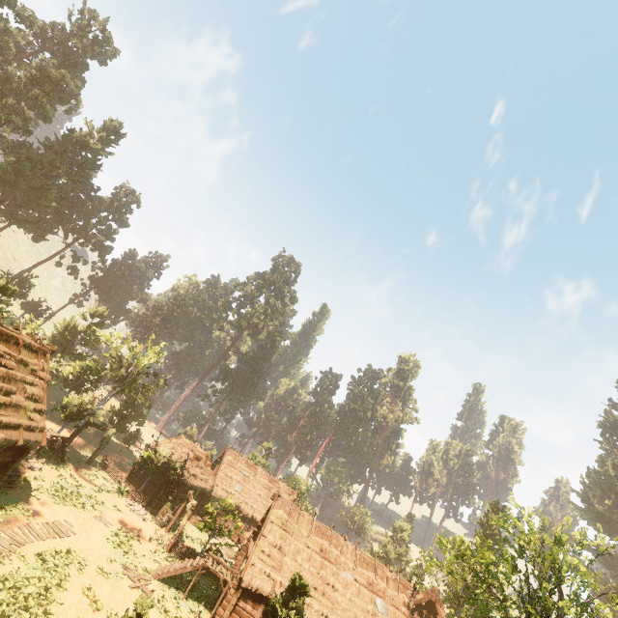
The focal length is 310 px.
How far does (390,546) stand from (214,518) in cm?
4054

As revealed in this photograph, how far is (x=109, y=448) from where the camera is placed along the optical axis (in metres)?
41.7

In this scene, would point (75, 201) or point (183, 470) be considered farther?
point (75, 201)

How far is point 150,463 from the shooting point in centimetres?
3131

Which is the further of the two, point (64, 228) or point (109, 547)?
point (64, 228)

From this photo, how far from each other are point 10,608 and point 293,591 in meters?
13.2

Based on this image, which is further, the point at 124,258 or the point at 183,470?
the point at 124,258

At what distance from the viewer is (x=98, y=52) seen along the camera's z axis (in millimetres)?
48844

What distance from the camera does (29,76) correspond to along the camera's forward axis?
3934 centimetres

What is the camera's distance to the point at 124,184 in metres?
60.1

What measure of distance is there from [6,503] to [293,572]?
18.1 meters

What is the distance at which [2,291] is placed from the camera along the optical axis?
26188mm

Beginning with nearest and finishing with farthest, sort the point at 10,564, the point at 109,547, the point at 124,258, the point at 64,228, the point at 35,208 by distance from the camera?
the point at 10,564 → the point at 109,547 → the point at 35,208 → the point at 64,228 → the point at 124,258

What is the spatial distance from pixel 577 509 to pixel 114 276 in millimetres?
113630

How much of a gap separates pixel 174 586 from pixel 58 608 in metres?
8.35

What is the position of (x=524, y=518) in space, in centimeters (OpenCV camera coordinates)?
(1634, 1583, 2339)

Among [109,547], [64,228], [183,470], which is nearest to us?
[109,547]

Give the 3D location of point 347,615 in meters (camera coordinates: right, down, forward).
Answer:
(2.49, 19.98, 20.14)

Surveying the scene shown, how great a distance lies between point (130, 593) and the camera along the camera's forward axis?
17734mm

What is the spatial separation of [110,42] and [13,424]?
207 feet

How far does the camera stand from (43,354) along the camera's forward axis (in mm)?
20828

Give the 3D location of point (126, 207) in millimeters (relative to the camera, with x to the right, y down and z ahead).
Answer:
(-35196, -19699, 59750)

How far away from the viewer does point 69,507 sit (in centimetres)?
2128
